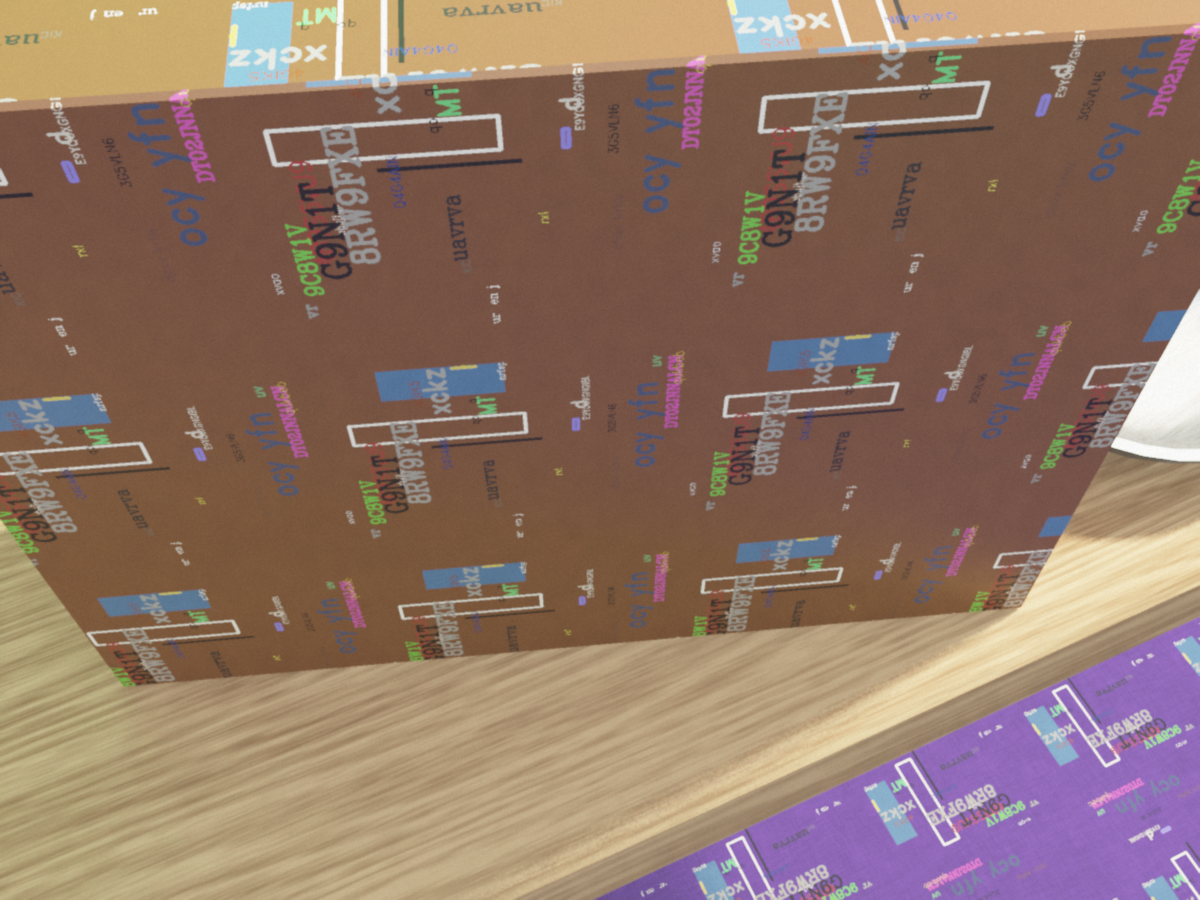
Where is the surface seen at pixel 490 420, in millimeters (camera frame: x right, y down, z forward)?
(-18, -5, 216)

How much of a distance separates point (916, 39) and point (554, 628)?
15.7 cm

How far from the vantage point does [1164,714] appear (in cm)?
119.8

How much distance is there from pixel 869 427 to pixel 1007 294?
0.037 meters

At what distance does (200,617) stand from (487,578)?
59 mm

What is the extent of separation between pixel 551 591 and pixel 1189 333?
18.7 cm

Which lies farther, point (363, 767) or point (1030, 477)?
point (363, 767)

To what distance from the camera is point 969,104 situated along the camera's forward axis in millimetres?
169

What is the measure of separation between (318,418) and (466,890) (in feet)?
0.351

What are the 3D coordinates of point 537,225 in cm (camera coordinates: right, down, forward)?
(-0.9, -3.1, 17.9)

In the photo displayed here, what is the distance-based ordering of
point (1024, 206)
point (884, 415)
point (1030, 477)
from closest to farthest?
point (1024, 206) < point (884, 415) < point (1030, 477)

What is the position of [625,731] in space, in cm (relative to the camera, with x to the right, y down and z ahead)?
(0.5, 6.1, 27.8)

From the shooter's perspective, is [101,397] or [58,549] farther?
[58,549]

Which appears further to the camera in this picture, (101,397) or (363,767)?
(363,767)

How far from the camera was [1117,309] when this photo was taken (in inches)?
8.15

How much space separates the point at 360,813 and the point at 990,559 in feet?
0.468

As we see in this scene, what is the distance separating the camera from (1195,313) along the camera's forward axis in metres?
0.339

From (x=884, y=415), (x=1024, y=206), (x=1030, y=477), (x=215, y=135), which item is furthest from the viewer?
(x=1030, y=477)

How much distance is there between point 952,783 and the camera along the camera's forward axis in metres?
1.161

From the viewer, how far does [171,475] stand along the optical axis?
220 mm

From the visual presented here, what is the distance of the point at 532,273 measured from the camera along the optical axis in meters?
0.187

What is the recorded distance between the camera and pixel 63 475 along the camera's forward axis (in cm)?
21.7

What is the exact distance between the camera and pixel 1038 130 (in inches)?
6.84
